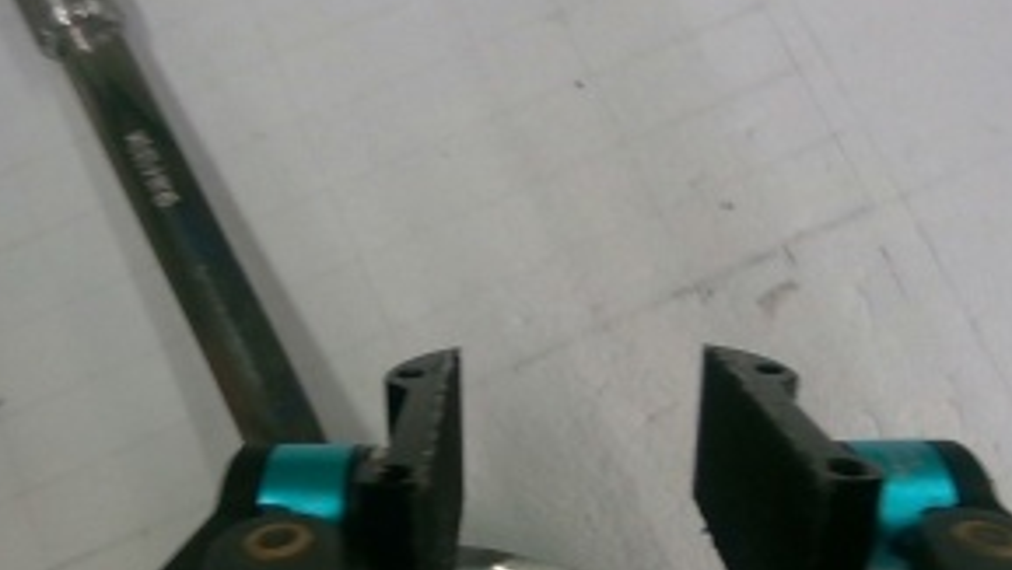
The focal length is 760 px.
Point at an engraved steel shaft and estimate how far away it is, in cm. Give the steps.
Position in the image: (64, 1)
Edge pixels: (139, 214), (198, 183)
Span in pixels = sqrt((198 - 139)^2 + (214 - 183)^2) = 67 px
Physical span ≈ 1.5 cm
Depth = focal length * physical span / span in pixels = 760 * 1.5 / 67 = 17.0 cm
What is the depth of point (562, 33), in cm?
19.0
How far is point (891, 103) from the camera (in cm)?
18.5
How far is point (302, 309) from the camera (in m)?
0.182
